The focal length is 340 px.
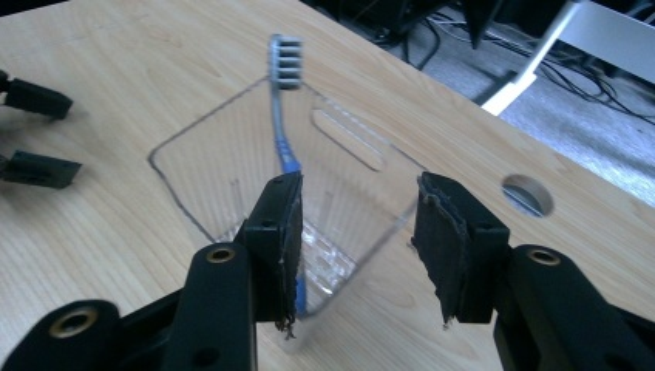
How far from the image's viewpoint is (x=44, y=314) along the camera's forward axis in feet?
0.679

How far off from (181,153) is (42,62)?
30.1 cm

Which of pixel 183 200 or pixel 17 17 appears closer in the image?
pixel 183 200

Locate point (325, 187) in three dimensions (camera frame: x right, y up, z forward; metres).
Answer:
(-0.001, -0.002, 0.229)

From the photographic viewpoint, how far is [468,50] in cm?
164.6

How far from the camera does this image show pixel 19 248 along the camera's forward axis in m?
0.230

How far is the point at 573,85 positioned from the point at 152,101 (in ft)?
6.113

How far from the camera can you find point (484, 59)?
1.611m

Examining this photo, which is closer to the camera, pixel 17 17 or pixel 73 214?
pixel 73 214

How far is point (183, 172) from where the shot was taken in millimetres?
180

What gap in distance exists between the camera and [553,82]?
1.562 meters

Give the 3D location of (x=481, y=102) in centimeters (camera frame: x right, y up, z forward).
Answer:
(64.6, 34.5, 140.2)

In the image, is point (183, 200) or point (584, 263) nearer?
point (183, 200)

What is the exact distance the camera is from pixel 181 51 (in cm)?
38.7

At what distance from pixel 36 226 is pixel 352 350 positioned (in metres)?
0.240

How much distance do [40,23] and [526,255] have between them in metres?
0.525

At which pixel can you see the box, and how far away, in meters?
[232, 146], 0.200 meters

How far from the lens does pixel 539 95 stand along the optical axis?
1490mm
